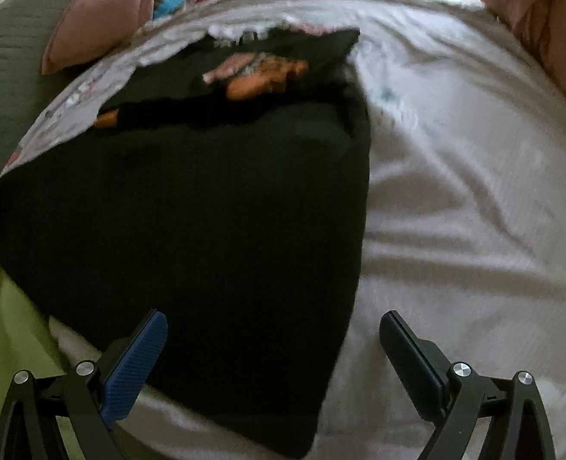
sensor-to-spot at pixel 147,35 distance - 53.2 cm
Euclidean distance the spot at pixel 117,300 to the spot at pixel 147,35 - 77.6 cm
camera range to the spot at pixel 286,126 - 19.7 cm
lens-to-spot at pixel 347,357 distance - 11.2 cm
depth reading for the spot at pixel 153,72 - 36.0 cm
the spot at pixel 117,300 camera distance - 14.8 cm
